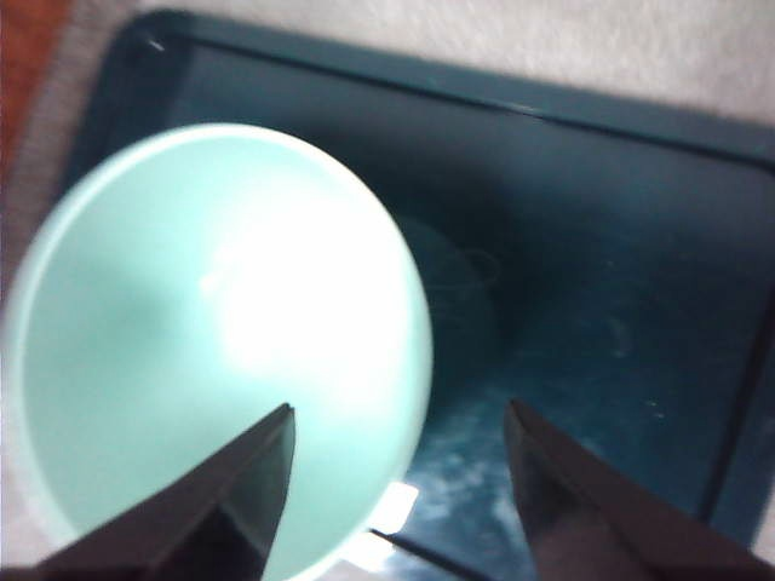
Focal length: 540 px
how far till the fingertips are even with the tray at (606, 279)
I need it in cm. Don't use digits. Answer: five centimetres
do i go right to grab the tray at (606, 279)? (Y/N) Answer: Y
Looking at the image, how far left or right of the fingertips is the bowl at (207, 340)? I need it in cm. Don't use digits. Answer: seven centimetres to the left
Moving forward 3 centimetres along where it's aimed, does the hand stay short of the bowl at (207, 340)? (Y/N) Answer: Y
